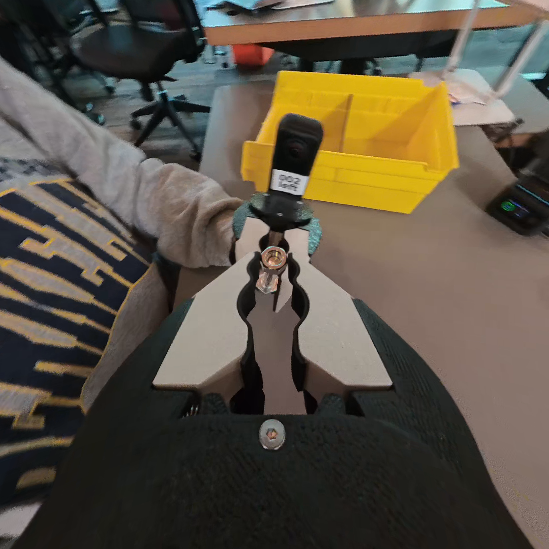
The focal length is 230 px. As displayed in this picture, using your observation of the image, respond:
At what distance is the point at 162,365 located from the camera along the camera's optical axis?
0.07 metres

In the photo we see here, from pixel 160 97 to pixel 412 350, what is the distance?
6.094 feet

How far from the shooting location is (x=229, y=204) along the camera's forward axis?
32.3cm

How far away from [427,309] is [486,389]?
10.4cm

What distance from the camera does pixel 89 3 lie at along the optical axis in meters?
1.29

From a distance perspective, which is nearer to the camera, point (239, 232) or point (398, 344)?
point (398, 344)

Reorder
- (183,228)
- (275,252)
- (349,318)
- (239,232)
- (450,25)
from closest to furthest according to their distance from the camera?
(349,318), (275,252), (239,232), (183,228), (450,25)

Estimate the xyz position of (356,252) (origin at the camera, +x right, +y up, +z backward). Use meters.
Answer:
(0.128, 0.035, -0.358)

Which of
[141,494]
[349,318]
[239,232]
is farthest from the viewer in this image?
[239,232]

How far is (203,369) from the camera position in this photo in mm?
68

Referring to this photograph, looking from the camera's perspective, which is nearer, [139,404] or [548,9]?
[139,404]

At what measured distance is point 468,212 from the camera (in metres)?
0.38

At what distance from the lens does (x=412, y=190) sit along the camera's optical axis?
0.34m

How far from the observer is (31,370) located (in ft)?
0.65

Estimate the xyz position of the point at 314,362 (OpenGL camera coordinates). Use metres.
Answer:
(0.012, -0.027, -0.070)

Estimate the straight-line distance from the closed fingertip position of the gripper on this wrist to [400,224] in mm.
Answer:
312

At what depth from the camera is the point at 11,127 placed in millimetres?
244

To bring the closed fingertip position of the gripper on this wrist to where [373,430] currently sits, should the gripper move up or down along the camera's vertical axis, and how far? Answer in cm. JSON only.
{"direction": "down", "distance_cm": 4.7}

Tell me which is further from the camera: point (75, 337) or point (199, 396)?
point (75, 337)

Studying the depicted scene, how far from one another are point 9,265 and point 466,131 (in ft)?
2.45

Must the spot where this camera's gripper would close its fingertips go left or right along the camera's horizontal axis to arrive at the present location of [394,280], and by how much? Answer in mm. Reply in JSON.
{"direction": "right", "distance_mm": 174}

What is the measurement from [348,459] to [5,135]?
1.267 feet

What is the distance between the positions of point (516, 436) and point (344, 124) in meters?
0.53

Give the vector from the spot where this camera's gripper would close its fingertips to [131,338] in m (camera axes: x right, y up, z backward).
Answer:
(-0.178, -0.093, -0.135)

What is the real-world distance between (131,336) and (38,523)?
0.28 metres

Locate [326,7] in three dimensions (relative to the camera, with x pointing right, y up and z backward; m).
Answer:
(0.123, 0.625, -0.539)

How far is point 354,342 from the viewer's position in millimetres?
76
